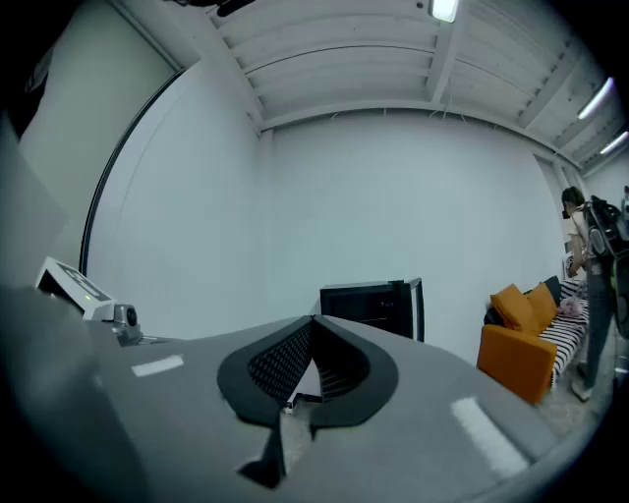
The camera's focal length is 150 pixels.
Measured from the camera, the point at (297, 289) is 111.4 centimetres away.
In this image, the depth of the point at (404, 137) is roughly 114.4 centimetres.
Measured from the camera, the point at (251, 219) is 124.4 centimetres away.
